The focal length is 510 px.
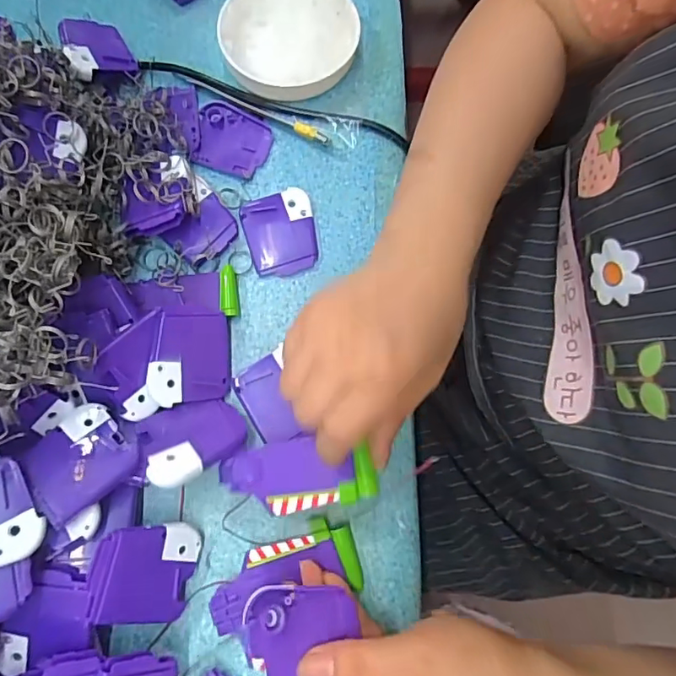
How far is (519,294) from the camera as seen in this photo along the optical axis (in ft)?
1.21

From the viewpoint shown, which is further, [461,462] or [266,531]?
[461,462]

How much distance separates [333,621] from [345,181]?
0.925ft

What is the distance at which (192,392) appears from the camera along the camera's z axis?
320mm

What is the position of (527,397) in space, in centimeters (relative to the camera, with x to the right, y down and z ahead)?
(11.8, 3.5, 34.9)

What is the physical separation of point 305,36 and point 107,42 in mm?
154

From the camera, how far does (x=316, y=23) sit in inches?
14.55

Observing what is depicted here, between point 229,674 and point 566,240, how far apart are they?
1.088ft

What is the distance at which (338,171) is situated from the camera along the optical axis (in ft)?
1.24

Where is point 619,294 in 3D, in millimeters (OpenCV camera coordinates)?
(141, -24, 280)

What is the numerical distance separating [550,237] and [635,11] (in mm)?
138

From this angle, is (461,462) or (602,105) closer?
(602,105)

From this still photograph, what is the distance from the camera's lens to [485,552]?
1.620ft

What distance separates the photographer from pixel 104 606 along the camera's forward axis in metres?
0.27

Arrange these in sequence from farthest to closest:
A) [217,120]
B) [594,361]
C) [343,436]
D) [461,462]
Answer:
[461,462] > [217,120] > [594,361] > [343,436]

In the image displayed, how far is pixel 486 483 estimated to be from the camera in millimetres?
479

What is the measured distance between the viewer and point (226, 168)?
369 mm

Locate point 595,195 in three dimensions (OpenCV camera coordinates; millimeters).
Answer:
(136, -78, 287)

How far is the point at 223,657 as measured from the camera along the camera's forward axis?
314 millimetres

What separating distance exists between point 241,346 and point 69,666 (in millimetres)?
199

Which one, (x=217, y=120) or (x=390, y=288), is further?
(x=217, y=120)

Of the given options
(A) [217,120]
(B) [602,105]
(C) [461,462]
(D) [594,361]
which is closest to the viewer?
(B) [602,105]

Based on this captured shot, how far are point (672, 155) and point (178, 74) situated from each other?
1.091 ft
